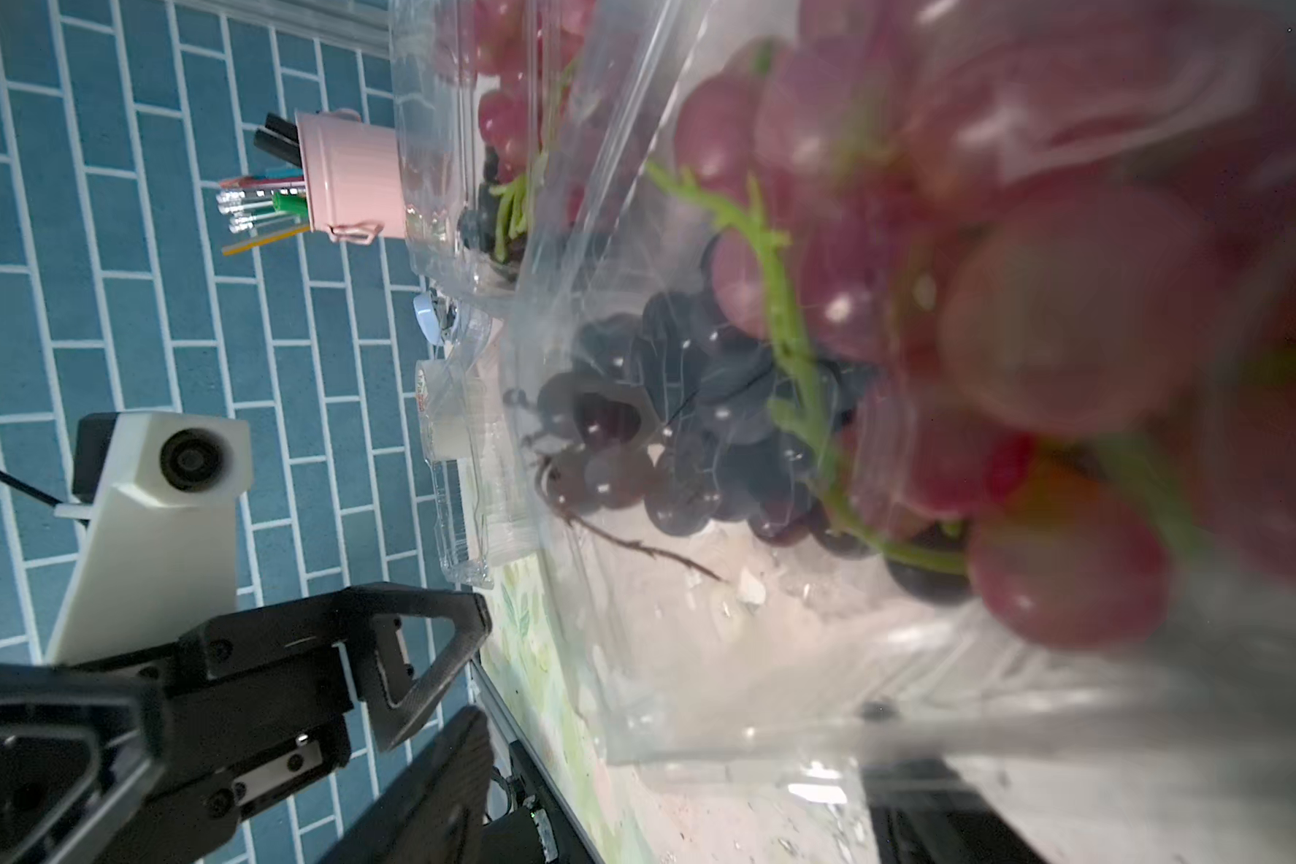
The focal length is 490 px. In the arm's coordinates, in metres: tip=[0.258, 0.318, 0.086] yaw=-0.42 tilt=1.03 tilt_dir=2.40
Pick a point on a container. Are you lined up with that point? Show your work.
Container: pixel (486, 50)
Spot straight below the gripper: (886, 612)
Offset right in the image ≈ -0.130 m
Offset up in the image ≈ 0.162 m
Image right, in the arm's axes = (cos(yaw), sin(yaw)) = (cos(-0.42), sin(-0.42)) = (0.913, -0.408)
Image up, in the arm's axes = (-sin(yaw), cos(yaw)) = (0.408, 0.913)
Move = offset right × image right + offset up × image up = -0.130 × (0.913, -0.408) + 0.162 × (0.408, 0.913) = (-0.053, 0.201) m
New position = tip + move = (0.258, 0.318) + (-0.053, 0.201) = (0.205, 0.519) m
Length of the move = √((-0.053)² + 0.201²) = 0.208 m
Lined up (within 0.02 m)? 0.208 ≥ 0.02, so no
